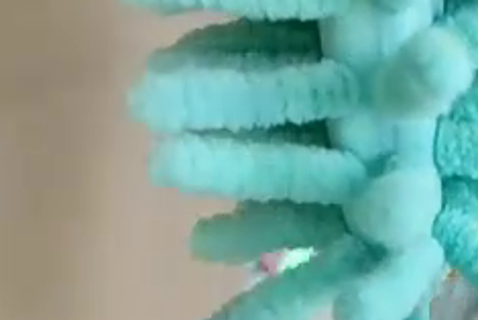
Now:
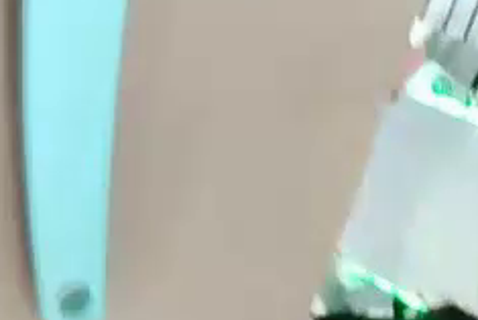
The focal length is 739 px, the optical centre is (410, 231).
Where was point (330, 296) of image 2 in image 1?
out of view
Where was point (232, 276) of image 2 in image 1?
out of view
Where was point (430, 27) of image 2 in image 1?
hidden
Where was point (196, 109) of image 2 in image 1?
out of view
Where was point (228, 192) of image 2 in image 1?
out of view
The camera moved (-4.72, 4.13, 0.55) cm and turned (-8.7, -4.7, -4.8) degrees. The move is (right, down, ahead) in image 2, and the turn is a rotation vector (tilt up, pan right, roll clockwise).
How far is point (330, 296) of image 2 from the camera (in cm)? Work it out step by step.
Match in image 1: out of view, so can't triangulate
Depth by eye ~ 56.8 cm
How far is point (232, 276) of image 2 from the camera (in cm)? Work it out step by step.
Match in image 1: out of view, so can't triangulate
Depth by eye ~ 31.0 cm
